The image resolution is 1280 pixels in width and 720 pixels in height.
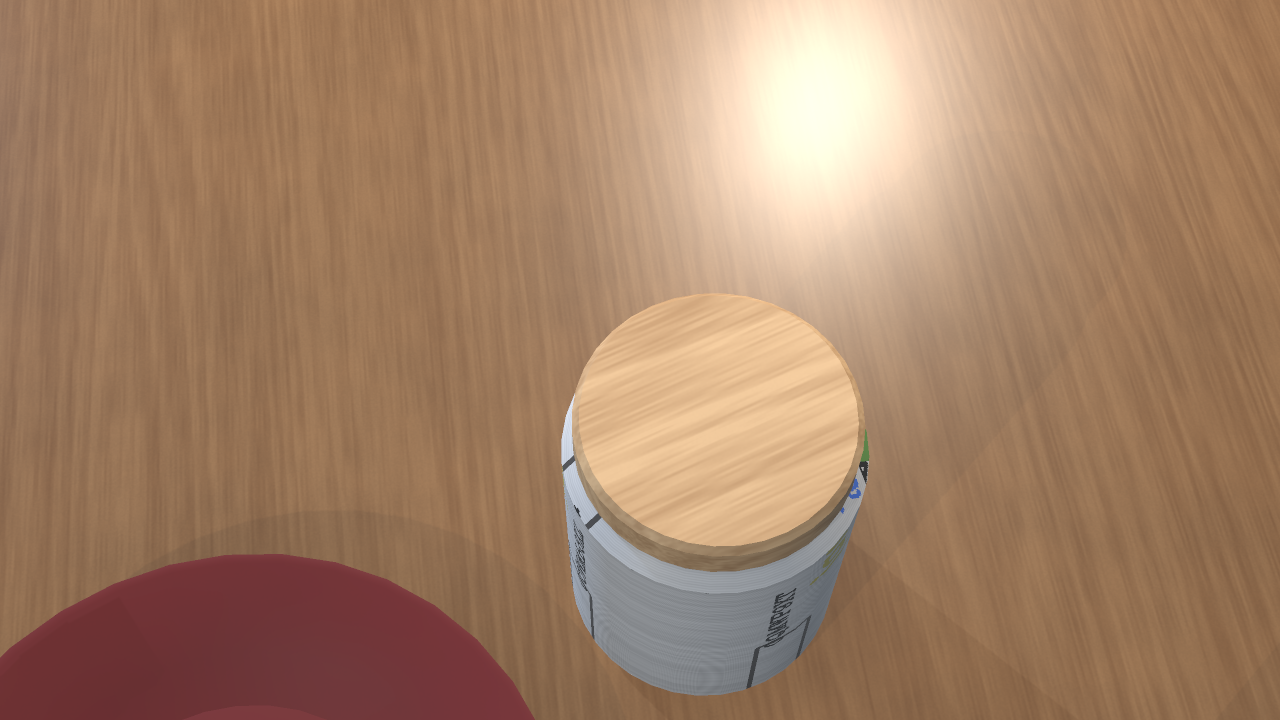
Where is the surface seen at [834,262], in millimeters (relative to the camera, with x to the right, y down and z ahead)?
(72, -36, 592)

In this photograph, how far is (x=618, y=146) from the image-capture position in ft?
2.023

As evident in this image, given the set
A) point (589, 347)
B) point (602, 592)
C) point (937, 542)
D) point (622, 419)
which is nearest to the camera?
point (622, 419)

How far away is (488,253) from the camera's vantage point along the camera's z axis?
1.944ft

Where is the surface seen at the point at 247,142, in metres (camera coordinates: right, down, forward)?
(-0.152, -0.084, 0.616)

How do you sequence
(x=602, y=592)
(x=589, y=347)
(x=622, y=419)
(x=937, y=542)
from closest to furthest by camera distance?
1. (x=622, y=419)
2. (x=602, y=592)
3. (x=937, y=542)
4. (x=589, y=347)

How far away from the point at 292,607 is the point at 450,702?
6.0 centimetres

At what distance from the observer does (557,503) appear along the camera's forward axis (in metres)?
0.544

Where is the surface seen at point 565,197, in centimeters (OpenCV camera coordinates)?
(-2.8, -6.2, 60.5)

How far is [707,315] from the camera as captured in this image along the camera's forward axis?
44.3cm

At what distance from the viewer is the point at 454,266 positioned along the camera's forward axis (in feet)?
1.935

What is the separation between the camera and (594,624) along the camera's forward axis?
1.640 feet

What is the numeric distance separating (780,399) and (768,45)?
252 millimetres

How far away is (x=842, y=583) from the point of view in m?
0.531

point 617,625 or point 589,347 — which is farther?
point 589,347

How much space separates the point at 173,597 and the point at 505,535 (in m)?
0.109

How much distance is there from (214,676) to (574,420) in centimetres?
16.5

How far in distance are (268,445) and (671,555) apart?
19.6 centimetres

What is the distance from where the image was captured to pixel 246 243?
23.39 inches

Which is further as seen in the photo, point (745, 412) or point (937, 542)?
point (937, 542)

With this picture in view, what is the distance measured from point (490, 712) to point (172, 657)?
0.105 m

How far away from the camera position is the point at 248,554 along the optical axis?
1.673 ft
